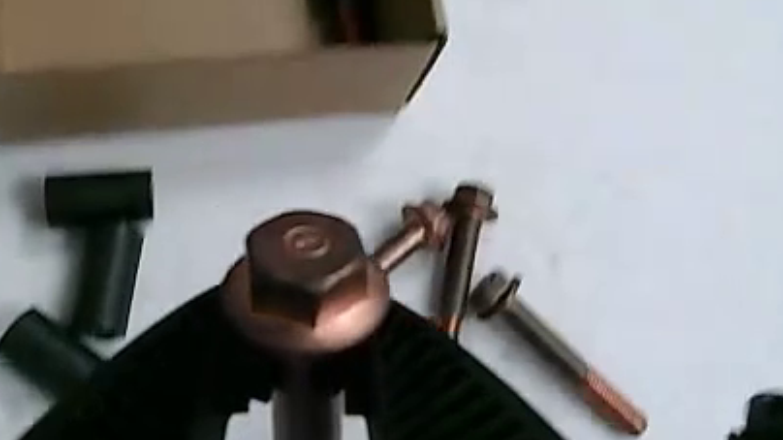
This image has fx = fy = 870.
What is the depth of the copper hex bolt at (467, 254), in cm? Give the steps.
Real size ≈ 4.9 cm
Endpoints: (462, 321), (473, 184)
Size in pixels = √((473 - 462)² + (321 - 184)²) = 137 px
Depth = focal length × real size / size in pixels = 870 × 4.9 / 137 = 31.1 cm
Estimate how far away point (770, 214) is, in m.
0.355
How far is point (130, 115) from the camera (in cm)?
29.9
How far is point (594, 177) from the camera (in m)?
0.344
